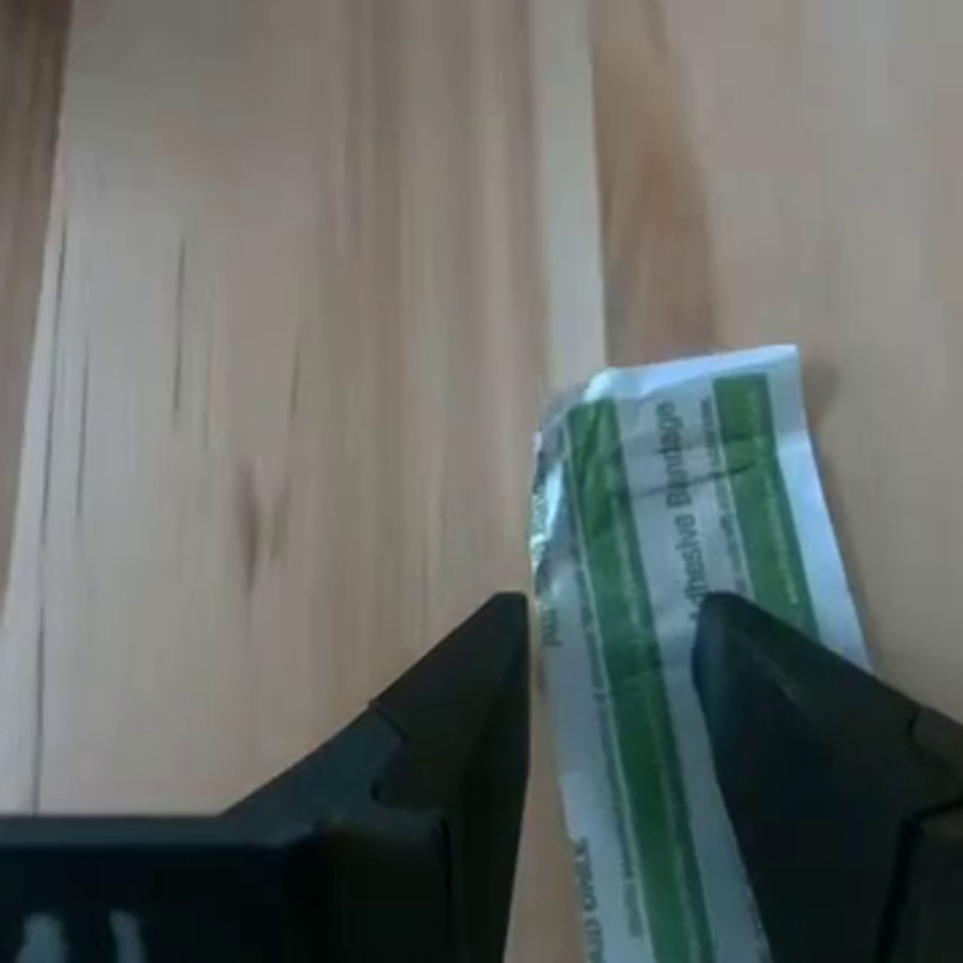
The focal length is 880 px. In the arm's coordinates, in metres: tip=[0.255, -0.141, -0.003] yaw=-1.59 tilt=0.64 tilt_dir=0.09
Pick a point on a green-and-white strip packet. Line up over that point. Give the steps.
Green-and-white strip packet: at (691, 551)
Spot straight below the gripper: (629, 647)
Gap right in the image ≈ 0.007 m
Gap up in the image ≈ 0.008 m
Image right, in the arm's axes = (cos(yaw), sin(yaw)) = (cos(-1.59), sin(-1.59)) = (-0.019, -1.000)
Image up, in the arm's axes = (-sin(yaw), cos(yaw)) = (1.000, -0.019)
Move = gap right × image right + gap up × image up = 0.007 × (-0.019, -1.000) + 0.008 × (1.000, -0.019) = (0.008, -0.007) m
New position = tip + move = (0.255, -0.141) + (0.008, -0.007) = (0.263, -0.148) m
Distance to move = √(0.008² + (-0.007)²) = 0.011 m
Lined up to begin with (within 0.02 m)? 0.011 < 0.02, so yes
